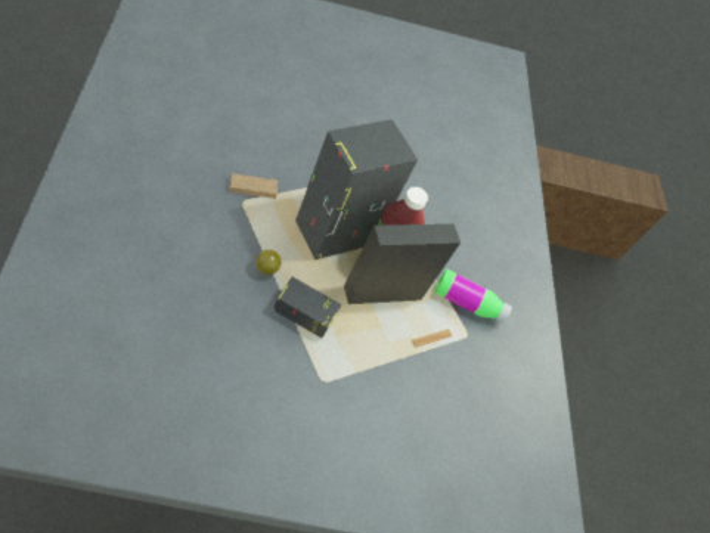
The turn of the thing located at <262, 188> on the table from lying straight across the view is 2 deg.
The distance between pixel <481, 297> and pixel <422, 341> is 5 inches.
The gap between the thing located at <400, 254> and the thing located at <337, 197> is 2 inches.
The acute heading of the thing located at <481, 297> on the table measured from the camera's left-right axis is 22 deg.
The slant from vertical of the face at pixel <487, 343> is 90 deg.
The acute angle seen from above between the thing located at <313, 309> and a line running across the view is 25 deg.
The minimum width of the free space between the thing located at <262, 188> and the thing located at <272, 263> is 5 inches.
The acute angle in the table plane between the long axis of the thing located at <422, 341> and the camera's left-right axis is 25 deg.
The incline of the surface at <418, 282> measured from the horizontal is 90 deg.
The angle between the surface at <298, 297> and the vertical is 90 deg.
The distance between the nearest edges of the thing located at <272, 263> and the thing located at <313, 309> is 1 inch.
